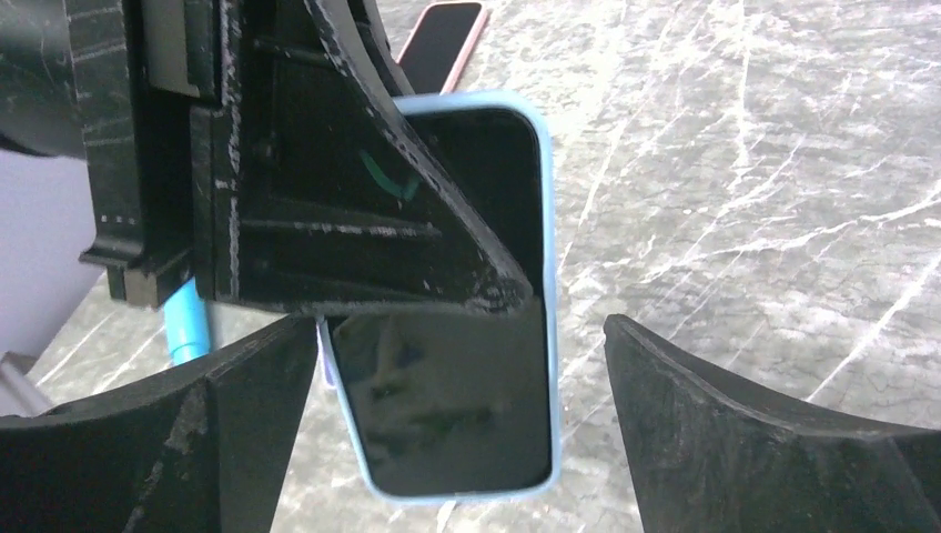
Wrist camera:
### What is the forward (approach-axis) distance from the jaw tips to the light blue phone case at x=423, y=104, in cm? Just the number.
2.5

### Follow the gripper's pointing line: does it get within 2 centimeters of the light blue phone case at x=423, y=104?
No.

